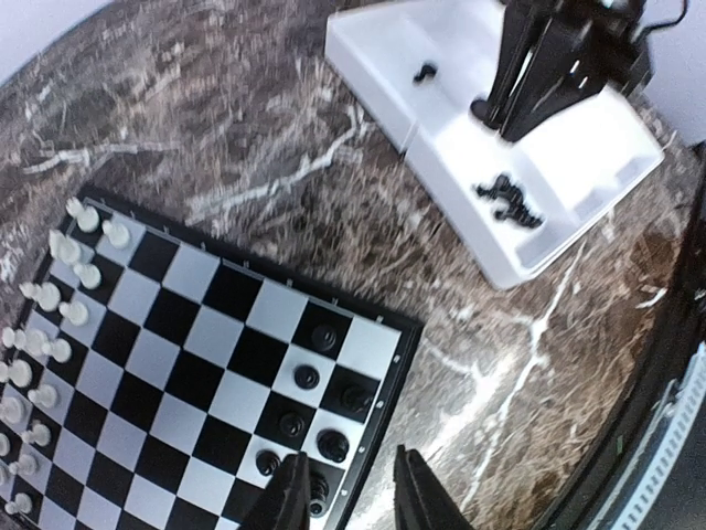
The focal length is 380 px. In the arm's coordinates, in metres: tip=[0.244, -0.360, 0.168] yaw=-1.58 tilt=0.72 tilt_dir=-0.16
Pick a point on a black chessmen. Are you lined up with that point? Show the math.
Black chessmen: pixel (306, 377)
Going straight down, the gripper lands at: (322, 417)
Offset right in the image ≈ -0.009 m
Offset up in the image ≈ 0.026 m
Image right, in the arm's axes = (cos(yaw), sin(yaw)) = (cos(-1.58), sin(-1.58)) = (-0.009, -1.000)
Image up, in the arm's axes = (-sin(yaw), cos(yaw)) = (1.000, -0.009)
Move = offset right × image right + offset up × image up = -0.009 × (-0.009, -1.000) + 0.026 × (1.000, -0.009) = (0.026, 0.009) m
Goal = tip + move = (0.244, -0.360) + (0.026, 0.009) = (0.270, -0.351) m
Length of the move = √(0.026² + 0.009²) = 0.028 m
Lined up (within 0.02 m)? 0.028 ≥ 0.02, so no
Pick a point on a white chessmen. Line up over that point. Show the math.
White chessmen: pixel (49, 296)
Going straight down, the gripper lands at: (322, 417)
Offset right in the image ≈ -0.200 m
Offset up in the image ≈ 0.071 m
Image right, in the arm's axes = (cos(yaw), sin(yaw)) = (cos(-1.58), sin(-1.58)) = (-0.009, -1.000)
Image up, in the arm's axes = (-sin(yaw), cos(yaw)) = (1.000, -0.009)
Move = offset right × image right + offset up × image up = -0.200 × (-0.009, -1.000) + 0.071 × (1.000, -0.009) = (0.073, 0.199) m
Goal = tip + move = (0.244, -0.360) + (0.073, 0.199) = (0.317, -0.161) m
Length of the move = √(0.073² + 0.199²) = 0.212 m
Already lined up (within 0.02 m)? 0.212 ≥ 0.02, so no
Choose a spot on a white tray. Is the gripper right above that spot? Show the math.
White tray: pixel (596, 144)
Going straight down, the gripper lands at: (322, 417)
Offset right in the image ≈ 0.293 m
Offset up in the image ≈ 0.243 m
Image right, in the arm's axes = (cos(yaw), sin(yaw)) = (cos(-1.58), sin(-1.58)) = (-0.009, -1.000)
Image up, in the arm's axes = (-sin(yaw), cos(yaw)) = (1.000, -0.009)
Move = offset right × image right + offset up × image up = 0.293 × (-0.009, -1.000) + 0.243 × (1.000, -0.009) = (0.240, -0.295) m
Goal = tip + move = (0.244, -0.360) + (0.240, -0.295) = (0.484, -0.655) m
Length of the move = √(0.240² + (-0.295)²) = 0.380 m
Lined up (within 0.02 m)? 0.380 ≥ 0.02, so no
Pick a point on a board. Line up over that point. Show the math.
Board: pixel (188, 332)
Going straight down, the gripper lands at: (322, 417)
Offset right in the image ≈ -0.087 m
Offset up in the image ≈ 0.052 m
Image right, in the arm's axes = (cos(yaw), sin(yaw)) = (cos(-1.58), sin(-1.58)) = (-0.009, -1.000)
Image up, in the arm's axes = (-sin(yaw), cos(yaw)) = (1.000, -0.009)
Move = offset right × image right + offset up × image up = -0.087 × (-0.009, -1.000) + 0.052 × (1.000, -0.009) = (0.053, 0.087) m
Goal = tip + move = (0.244, -0.360) + (0.053, 0.087) = (0.297, -0.273) m
Length of the move = √(0.053² + 0.087²) = 0.102 m
Already lined up (within 0.02 m)? 0.102 ≥ 0.02, so no
